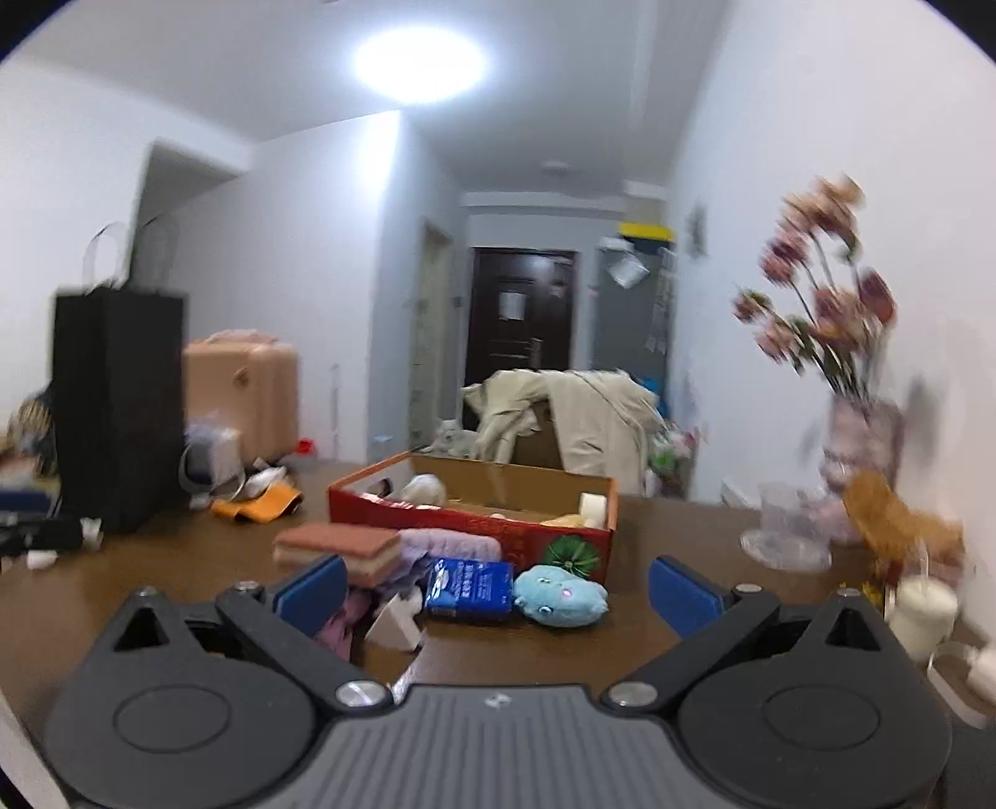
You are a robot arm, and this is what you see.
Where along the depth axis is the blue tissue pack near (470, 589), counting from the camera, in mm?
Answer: 403 mm
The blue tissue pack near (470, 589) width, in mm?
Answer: 78 mm
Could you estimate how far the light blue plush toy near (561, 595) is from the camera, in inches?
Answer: 15.5 in
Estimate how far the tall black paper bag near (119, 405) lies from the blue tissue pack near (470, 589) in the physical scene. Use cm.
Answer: 49.3 cm
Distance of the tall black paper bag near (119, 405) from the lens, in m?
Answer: 0.436 m
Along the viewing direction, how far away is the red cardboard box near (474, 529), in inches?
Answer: 18.8 in
